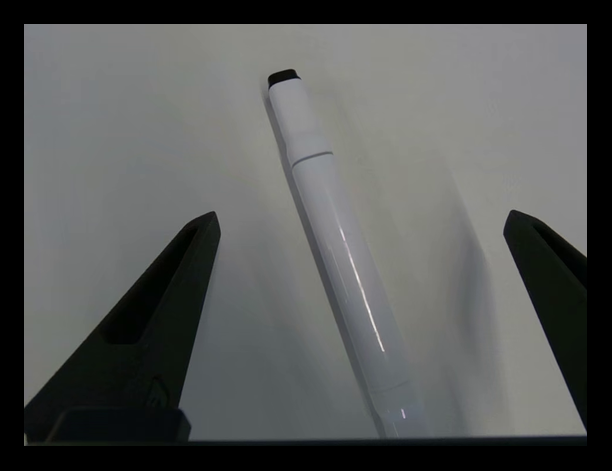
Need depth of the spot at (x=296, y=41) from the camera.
15.9 cm
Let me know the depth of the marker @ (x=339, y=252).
13.4 cm
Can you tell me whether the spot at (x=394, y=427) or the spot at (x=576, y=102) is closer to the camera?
the spot at (x=394, y=427)
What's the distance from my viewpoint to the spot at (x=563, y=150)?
15.6 cm
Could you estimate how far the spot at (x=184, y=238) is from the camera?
10.6 cm
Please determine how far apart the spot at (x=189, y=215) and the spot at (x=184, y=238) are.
3.7 cm
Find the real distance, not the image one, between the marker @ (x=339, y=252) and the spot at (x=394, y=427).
6.2 cm
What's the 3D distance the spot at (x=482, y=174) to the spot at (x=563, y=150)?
4.2 cm
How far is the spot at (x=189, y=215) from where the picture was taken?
14.1 cm
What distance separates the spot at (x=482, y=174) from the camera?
15.1 cm
